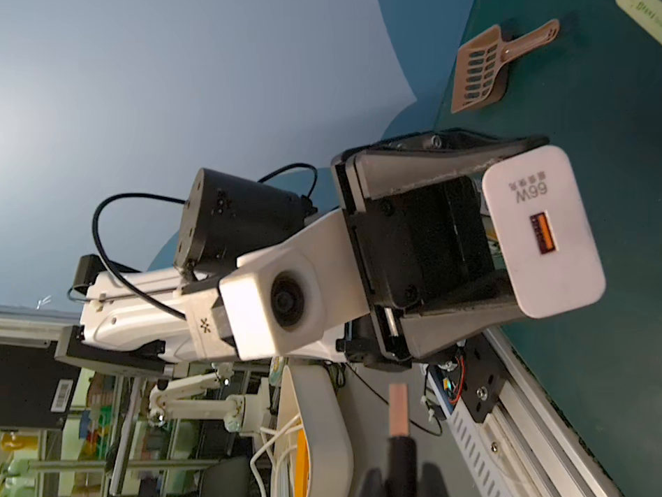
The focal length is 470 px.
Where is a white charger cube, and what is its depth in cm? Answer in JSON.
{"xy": [533, 198], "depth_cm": 14.0}
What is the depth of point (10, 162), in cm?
65.8
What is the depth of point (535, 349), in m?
0.45
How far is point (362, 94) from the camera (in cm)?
75.2
